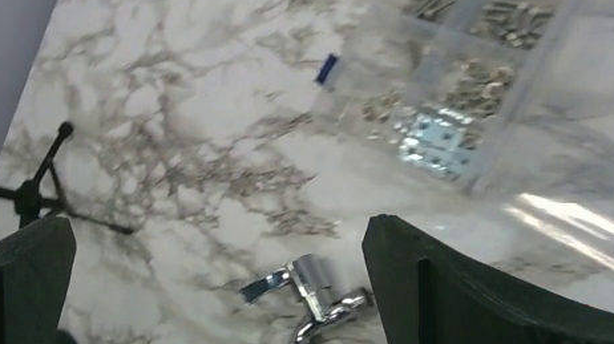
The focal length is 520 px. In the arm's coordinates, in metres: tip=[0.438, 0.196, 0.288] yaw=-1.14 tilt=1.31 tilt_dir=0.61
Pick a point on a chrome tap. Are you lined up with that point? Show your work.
Chrome tap: pixel (306, 274)
Spot straight below the gripper: (455, 305)
Offset right in the picture ≈ -0.099 m
Offset up in the picture ≈ 0.028 m
Picture right, in the arm's axes = (cos(yaw), sin(yaw)) = (cos(-1.14), sin(-1.14)) = (0.418, -0.909)
Picture up, in the arm's axes = (-sin(yaw), cos(yaw)) = (0.909, 0.418)
Move = offset right × picture right + offset up × picture up = -0.099 × (0.418, -0.909) + 0.028 × (0.909, 0.418) = (-0.016, 0.102) m
Goal = tip + move = (0.438, 0.196) + (-0.016, 0.102) = (0.422, 0.298) m
Distance to move = √((-0.016)² + 0.102²) = 0.103 m
Lined up (within 0.02 m)? 0.103 ≥ 0.02, so no
